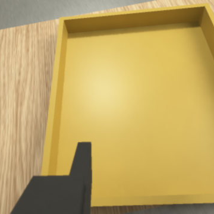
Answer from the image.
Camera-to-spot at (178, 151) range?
16.6 centimetres
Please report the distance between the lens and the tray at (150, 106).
18.8 centimetres
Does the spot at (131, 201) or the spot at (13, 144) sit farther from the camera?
The spot at (13, 144)
